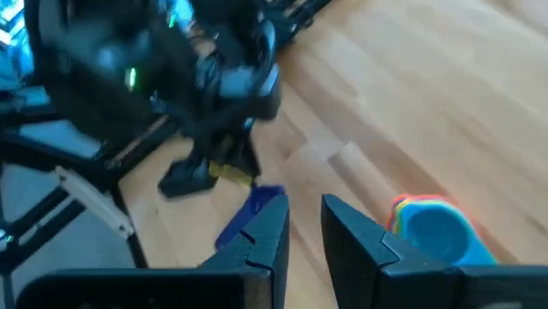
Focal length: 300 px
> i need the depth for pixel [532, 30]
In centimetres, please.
36.9
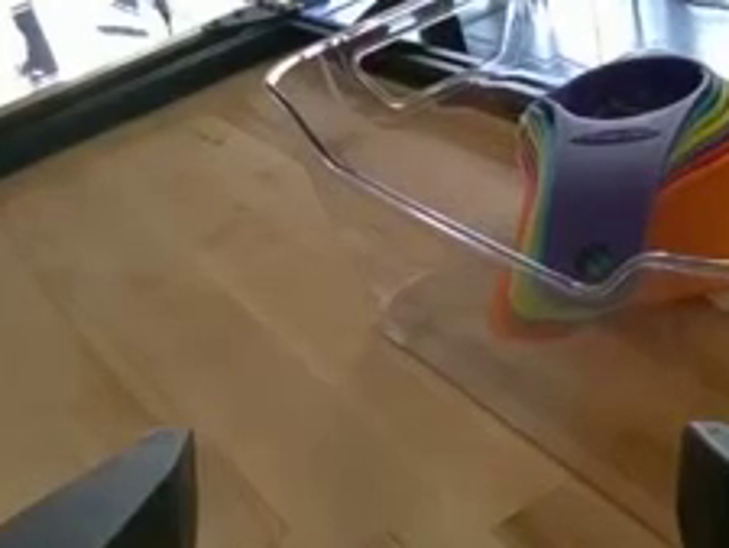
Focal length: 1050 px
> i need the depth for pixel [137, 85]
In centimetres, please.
77.3
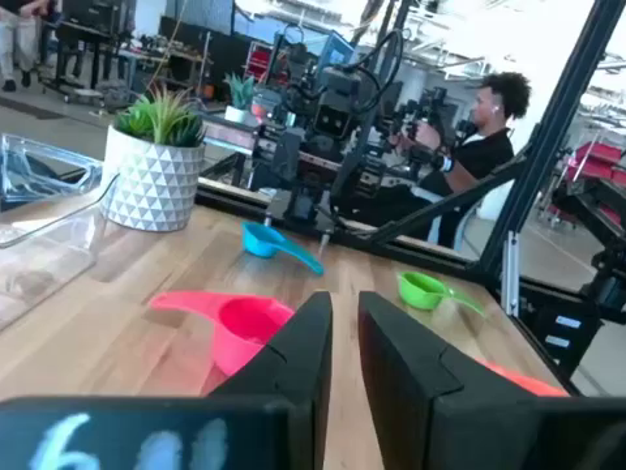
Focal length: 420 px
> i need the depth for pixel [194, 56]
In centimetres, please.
464.6
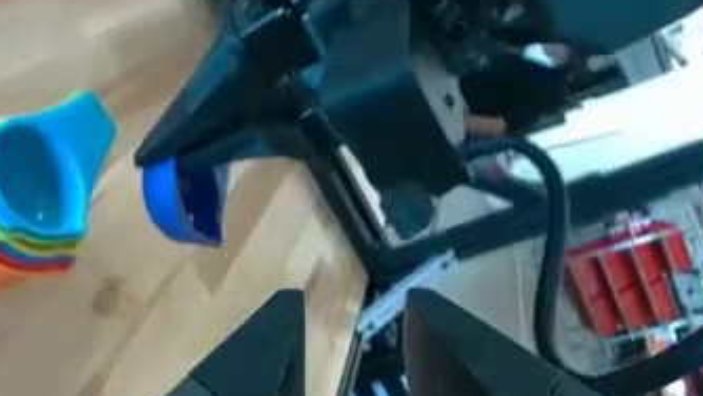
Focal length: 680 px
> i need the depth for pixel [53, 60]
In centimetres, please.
47.2
